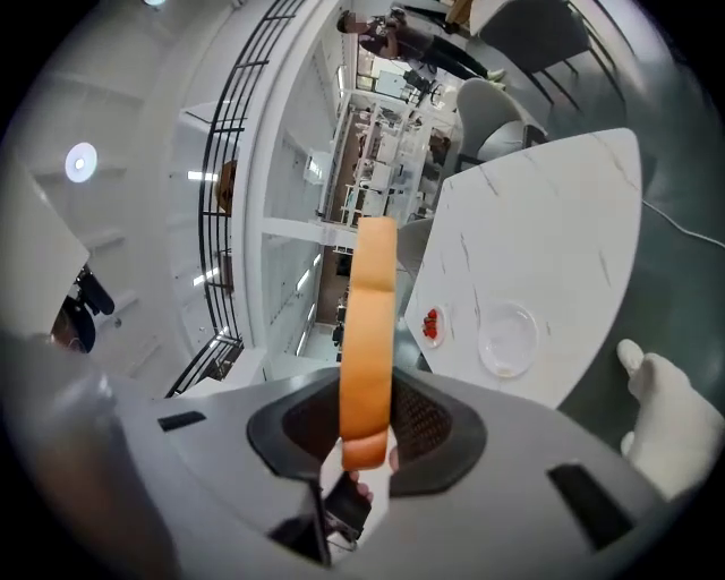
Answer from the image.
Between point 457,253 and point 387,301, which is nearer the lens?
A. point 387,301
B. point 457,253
A
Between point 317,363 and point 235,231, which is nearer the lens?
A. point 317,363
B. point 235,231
B
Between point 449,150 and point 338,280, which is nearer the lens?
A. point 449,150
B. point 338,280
A
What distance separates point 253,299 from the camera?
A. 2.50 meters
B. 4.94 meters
A
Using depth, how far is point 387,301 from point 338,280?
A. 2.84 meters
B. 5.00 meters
B
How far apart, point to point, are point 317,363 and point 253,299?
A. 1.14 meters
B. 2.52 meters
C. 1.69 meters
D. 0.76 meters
B
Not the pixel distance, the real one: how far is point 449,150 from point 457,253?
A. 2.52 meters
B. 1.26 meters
A
